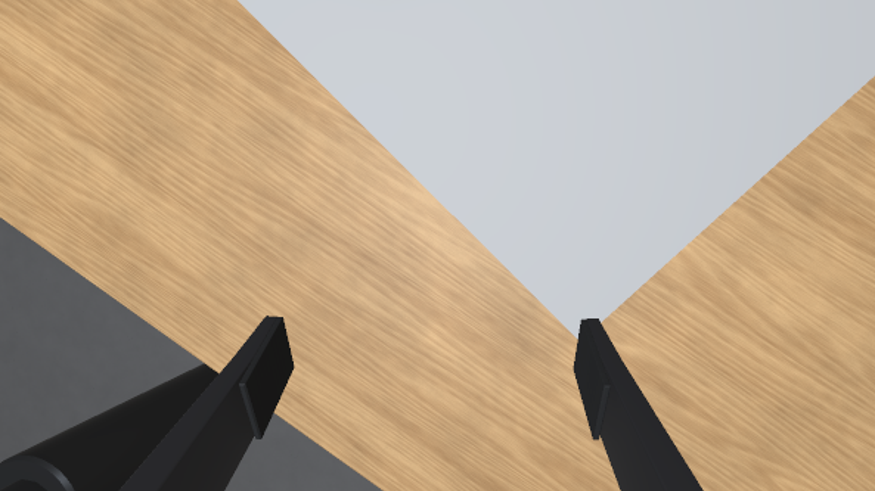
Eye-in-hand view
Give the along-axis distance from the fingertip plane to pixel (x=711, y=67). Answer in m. 0.193
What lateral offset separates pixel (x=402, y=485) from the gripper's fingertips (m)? left by 0.040
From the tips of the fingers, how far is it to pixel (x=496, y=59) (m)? 0.226
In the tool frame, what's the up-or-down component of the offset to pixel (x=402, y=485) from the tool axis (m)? down by 0.228
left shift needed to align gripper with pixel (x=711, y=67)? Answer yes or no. No
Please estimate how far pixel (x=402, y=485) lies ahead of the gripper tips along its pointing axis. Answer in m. 0.108
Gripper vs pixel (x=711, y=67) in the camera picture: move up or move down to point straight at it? up
